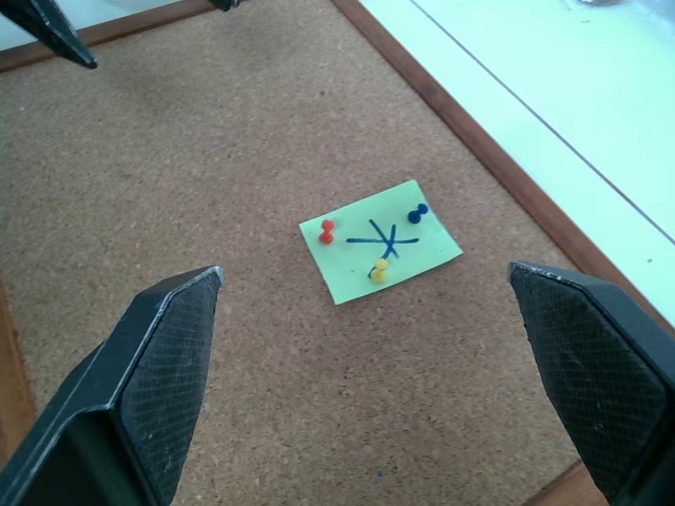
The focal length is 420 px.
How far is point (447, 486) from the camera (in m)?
0.175
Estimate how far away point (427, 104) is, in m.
0.283
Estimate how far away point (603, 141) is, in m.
0.269
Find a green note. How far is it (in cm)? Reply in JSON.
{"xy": [345, 263], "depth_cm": 22.4}
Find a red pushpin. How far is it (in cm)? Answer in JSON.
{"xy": [327, 236], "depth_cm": 22.8}
